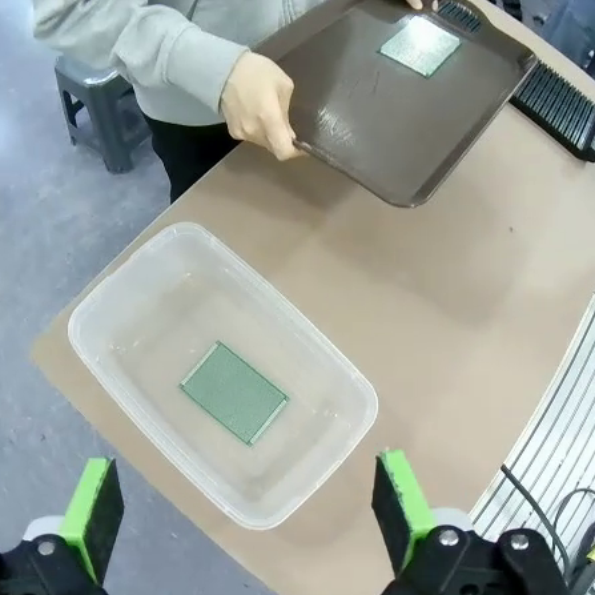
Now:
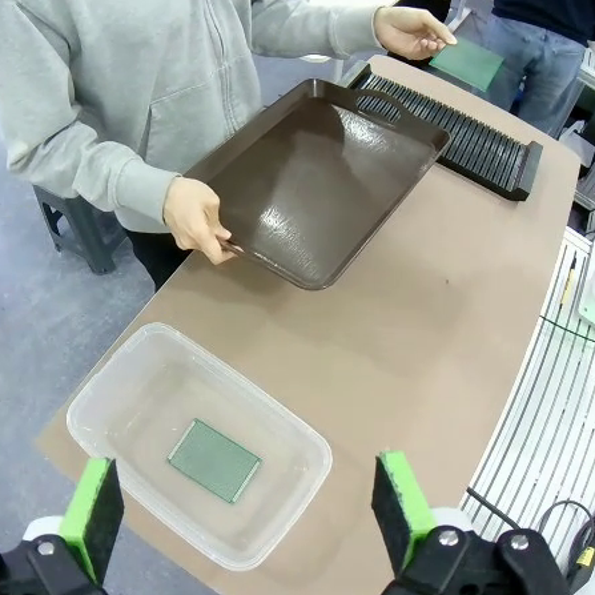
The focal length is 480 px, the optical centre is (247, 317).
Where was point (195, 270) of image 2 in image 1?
[235, 171]
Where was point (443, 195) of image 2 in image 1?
[513, 138]
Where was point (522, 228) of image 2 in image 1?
[589, 190]
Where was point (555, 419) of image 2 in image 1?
[589, 400]
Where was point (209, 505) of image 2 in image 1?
[223, 443]
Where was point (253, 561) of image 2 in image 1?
[271, 520]
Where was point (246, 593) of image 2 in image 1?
[253, 549]
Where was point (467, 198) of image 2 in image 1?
[537, 147]
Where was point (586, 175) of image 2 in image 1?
out of view
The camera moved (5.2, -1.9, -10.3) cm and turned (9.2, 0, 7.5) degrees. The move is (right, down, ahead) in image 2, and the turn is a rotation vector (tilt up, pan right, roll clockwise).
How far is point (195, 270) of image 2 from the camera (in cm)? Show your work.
Same point in image 1: (235, 171)
Lens distortion: small
With the camera's turn undone = (235, 171) rotated by (-9.2, 0, -7.5) degrees = (222, 254)
Shift in x = 222 − 195 = 27 px
Pixels from centre = 222 − 247 = -25 px
Depth = (focal length × move right − pixels from centre × move ahead) / shift = (480 × 5.2 − (-25) × (-10.3)) / 27 = (2496 − 257.5) / 27 = 2238.5 / 27 = 82.9 cm
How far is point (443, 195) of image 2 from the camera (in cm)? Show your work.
Same point in image 1: (513, 138)
Lens distortion: too large to triangulate
Depth ≈ 88.3 cm
